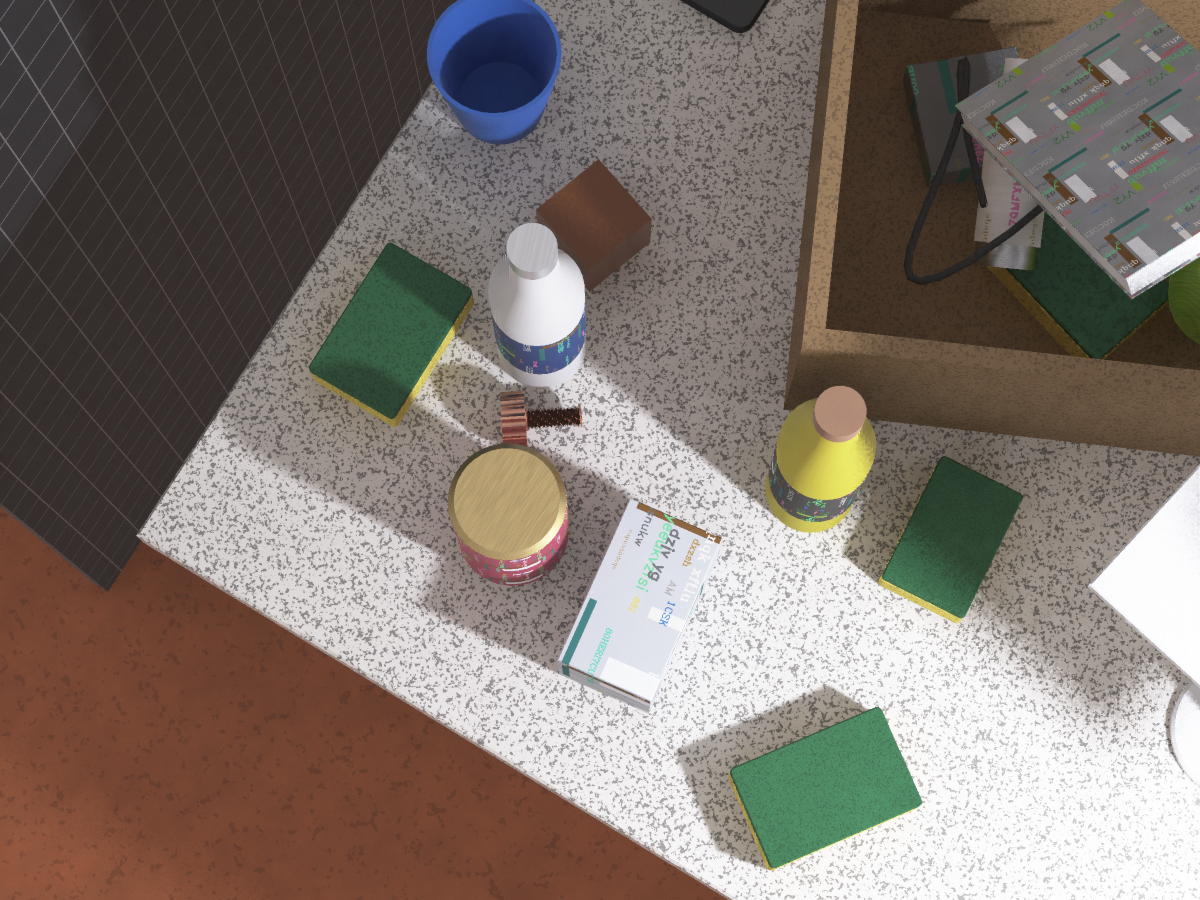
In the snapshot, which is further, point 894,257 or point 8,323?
point 8,323

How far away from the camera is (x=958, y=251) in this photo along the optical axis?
5.773 ft

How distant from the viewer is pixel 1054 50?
1656mm

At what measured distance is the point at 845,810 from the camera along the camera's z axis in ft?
5.413

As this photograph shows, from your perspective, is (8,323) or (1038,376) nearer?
(1038,376)

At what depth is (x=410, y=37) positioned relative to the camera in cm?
257.4

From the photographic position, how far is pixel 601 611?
5.376 feet

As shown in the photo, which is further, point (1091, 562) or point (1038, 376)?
point (1091, 562)

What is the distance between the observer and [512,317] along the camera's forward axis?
159.8cm

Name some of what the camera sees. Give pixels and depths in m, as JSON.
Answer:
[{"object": "bolt", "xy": [528, 419], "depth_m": 1.715}]

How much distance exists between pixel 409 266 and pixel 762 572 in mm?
310

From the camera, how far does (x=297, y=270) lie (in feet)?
8.728

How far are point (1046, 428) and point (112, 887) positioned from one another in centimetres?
127.0

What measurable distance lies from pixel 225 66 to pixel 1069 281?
2.482 feet

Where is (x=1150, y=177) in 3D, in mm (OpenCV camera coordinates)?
(330, -163, 1562)

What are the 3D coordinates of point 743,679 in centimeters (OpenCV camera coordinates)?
(9.4, 15.0, 170.3)

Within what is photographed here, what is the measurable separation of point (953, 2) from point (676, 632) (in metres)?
0.477

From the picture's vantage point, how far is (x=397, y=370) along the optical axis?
1.715 metres
